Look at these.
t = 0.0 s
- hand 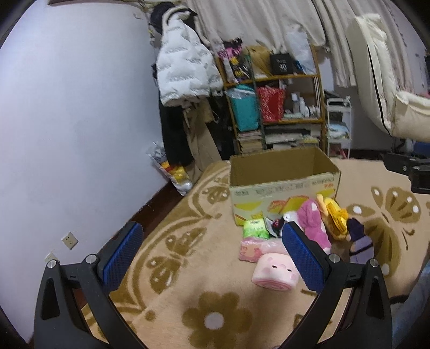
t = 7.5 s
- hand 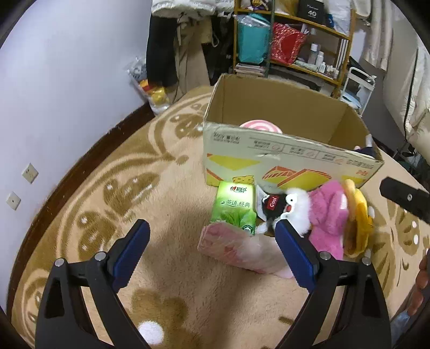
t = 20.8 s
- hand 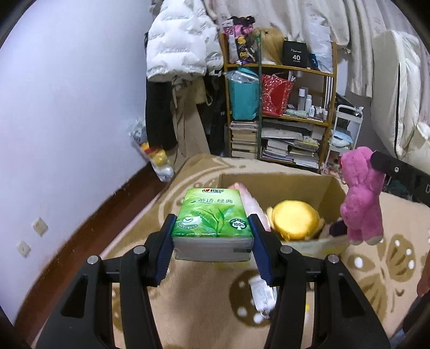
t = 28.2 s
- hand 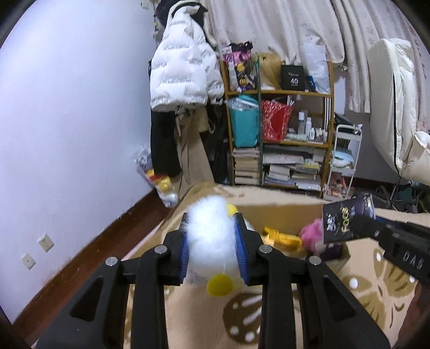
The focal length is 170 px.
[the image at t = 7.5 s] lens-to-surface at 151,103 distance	40.3 in.
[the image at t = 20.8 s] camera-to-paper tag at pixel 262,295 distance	8.5 in.
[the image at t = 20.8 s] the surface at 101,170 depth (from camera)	35.0 in.
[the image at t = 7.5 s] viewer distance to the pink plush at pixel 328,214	5.5 in.
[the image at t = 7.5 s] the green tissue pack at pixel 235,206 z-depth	7.5 in.
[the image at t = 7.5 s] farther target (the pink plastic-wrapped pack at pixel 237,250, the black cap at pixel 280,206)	The black cap.
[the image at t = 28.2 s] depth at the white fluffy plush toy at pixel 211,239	3.6 in.
